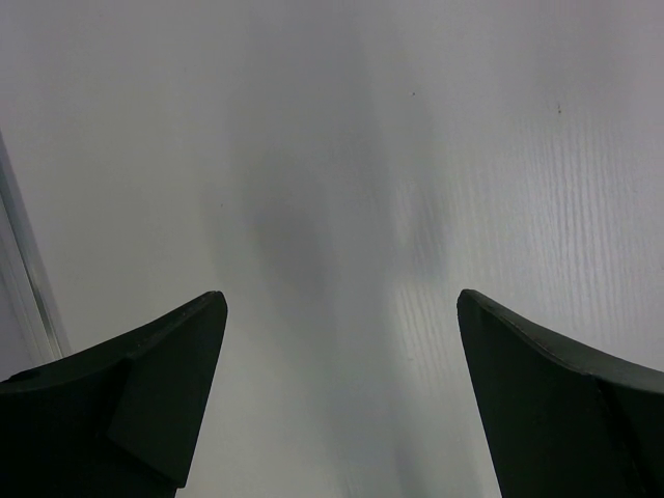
**depth from camera for the surface at 90,283**
27.6 centimetres

**Camera-to-surface at 153,228 range?**
26.6 centimetres

**What's the distance from my viewpoint to the surface at 148,288?**
27.2 centimetres

**Distance from camera: which is greater, the surface at 180,381 or the surface at 212,391?**
The surface at 212,391

**Compute the norm of the vector from the surface at 365,121 to the surface at 212,391.**
20.7 centimetres

